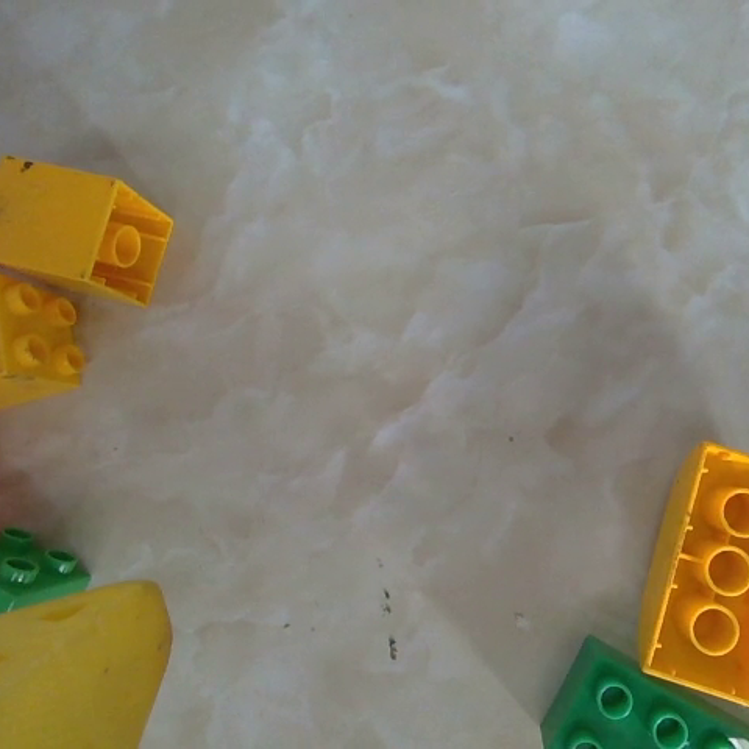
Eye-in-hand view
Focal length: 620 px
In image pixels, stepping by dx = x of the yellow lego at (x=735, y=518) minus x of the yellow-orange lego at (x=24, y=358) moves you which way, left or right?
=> right
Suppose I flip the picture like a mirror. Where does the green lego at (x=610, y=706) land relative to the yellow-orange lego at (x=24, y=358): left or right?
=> left
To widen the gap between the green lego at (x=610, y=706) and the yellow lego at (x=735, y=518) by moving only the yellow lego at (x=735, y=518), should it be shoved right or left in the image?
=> right
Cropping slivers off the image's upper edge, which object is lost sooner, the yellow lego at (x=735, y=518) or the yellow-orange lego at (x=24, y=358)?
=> the yellow-orange lego
